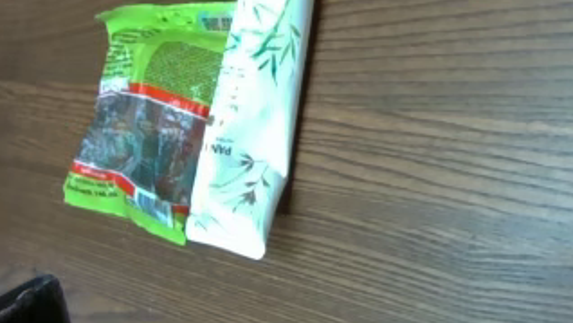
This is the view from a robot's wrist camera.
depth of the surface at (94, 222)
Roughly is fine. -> 0.50 m.
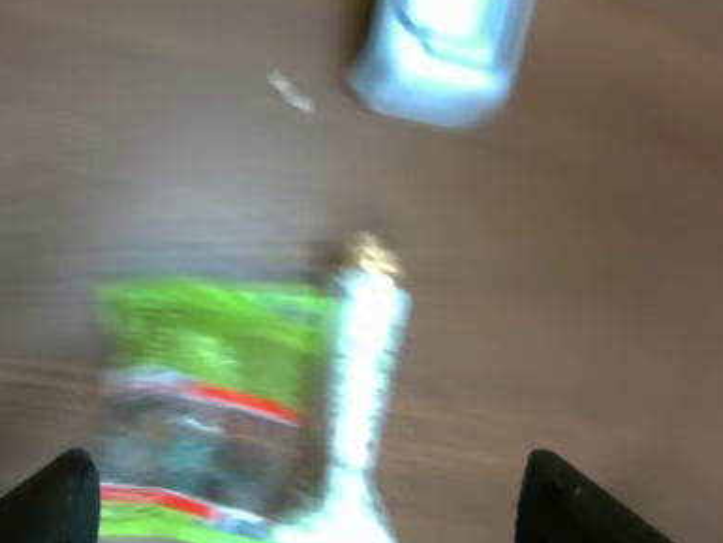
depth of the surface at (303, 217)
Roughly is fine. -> 0.44 m.
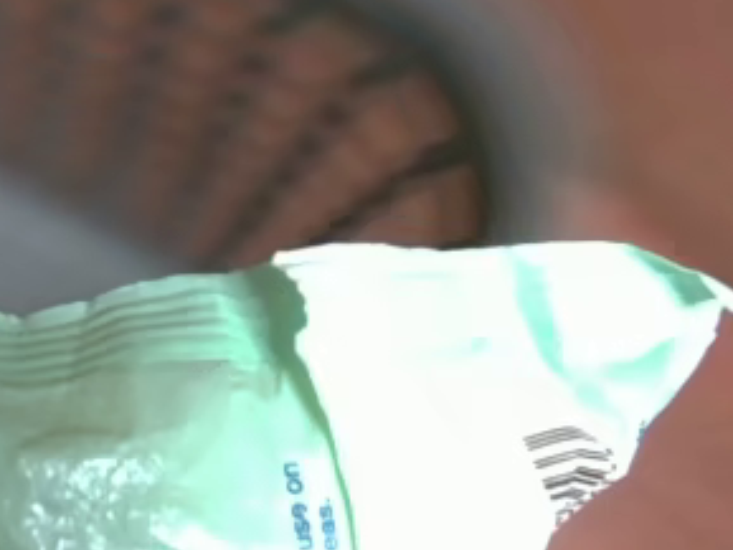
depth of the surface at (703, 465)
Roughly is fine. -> 0.60 m.
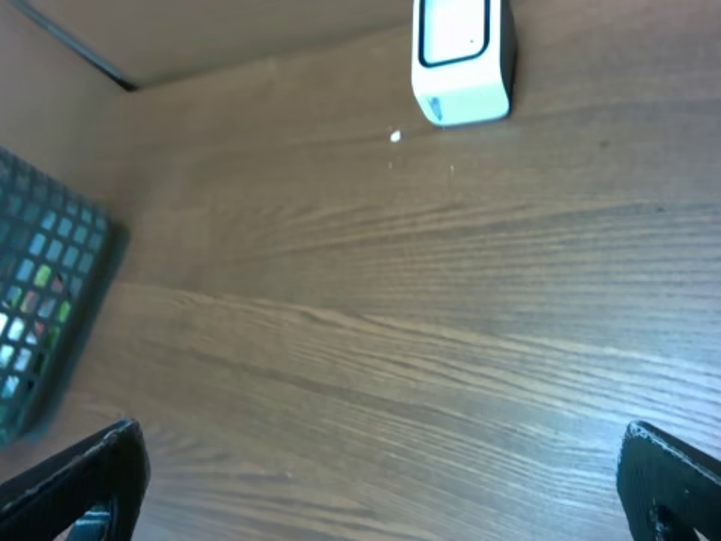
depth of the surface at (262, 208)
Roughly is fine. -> 0.63 m.
